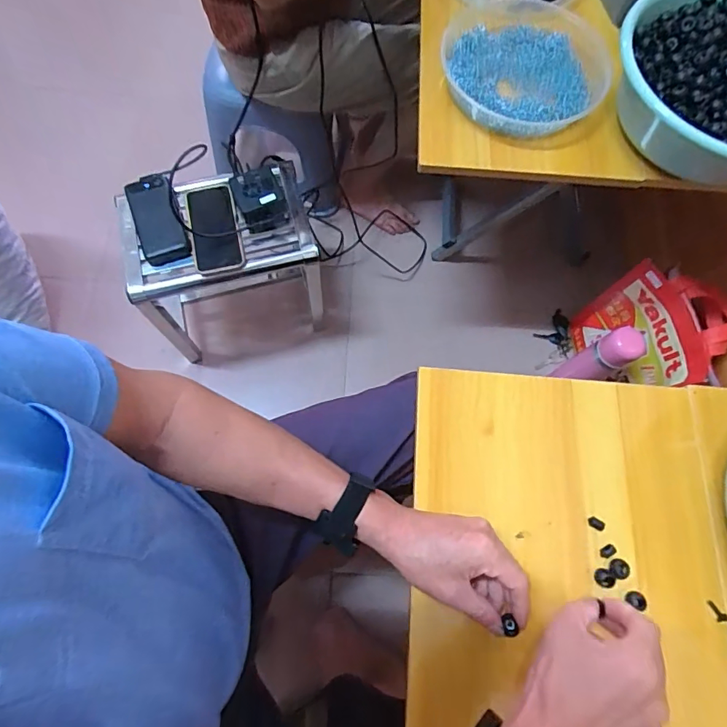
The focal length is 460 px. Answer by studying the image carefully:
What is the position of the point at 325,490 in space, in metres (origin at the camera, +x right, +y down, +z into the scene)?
(-0.032, 0.109, 0.394)

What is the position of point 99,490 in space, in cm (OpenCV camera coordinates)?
(-15.5, 7.5, 27.0)

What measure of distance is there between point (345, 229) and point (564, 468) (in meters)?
0.759

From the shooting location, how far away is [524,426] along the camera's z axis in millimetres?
473

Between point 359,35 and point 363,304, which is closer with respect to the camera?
point 359,35

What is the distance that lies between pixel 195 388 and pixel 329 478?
0.446 ft

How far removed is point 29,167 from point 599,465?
6.790ft

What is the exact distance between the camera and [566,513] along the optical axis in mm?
456

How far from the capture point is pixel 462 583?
0.385 m

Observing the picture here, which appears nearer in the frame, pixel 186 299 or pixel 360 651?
pixel 360 651

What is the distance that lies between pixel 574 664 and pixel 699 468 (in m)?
0.291

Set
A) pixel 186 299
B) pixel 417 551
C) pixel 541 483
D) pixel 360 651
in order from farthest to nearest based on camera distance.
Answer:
pixel 186 299 > pixel 360 651 > pixel 541 483 > pixel 417 551

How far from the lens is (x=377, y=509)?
40.2cm

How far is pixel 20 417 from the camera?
245mm

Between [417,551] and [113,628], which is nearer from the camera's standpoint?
[113,628]

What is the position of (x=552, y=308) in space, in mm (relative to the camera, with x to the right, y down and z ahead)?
(411, -120, 999)

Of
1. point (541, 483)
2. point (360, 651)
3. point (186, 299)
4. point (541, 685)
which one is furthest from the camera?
point (186, 299)

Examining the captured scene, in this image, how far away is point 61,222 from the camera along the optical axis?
1.737 meters

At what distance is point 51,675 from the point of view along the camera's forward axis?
0.216m

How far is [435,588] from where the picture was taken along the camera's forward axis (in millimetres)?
389

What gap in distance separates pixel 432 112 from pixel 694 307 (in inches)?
21.63

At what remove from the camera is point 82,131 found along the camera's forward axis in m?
1.584

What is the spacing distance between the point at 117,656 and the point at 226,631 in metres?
0.158
